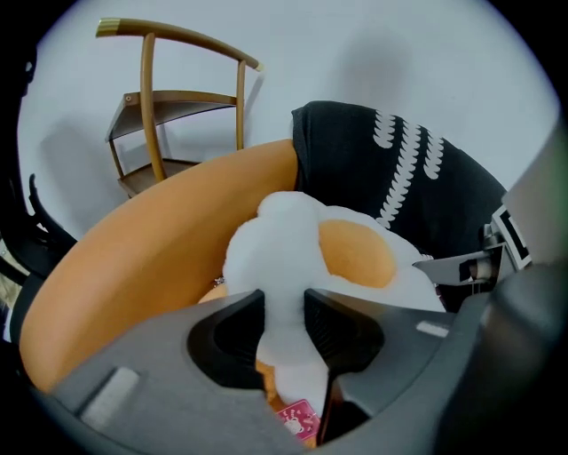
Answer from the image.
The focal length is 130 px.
the surface at (234,162)–the surface at (390,149) distance: 0.315 metres
camera depth of the surface at (165,256): 0.096 metres
range the surface at (170,221) to the surface at (169,231): 0.009 metres
depth to the surface at (169,231): 0.100 metres
dist the surface at (234,146) to the surface at (351,150): 0.428 metres
depth reading for the surface at (170,221): 0.102 metres
camera-to-surface at (234,162) distance: 0.178 metres
proximity winner the surface at (351,150) vs the surface at (234,146): The surface at (351,150)
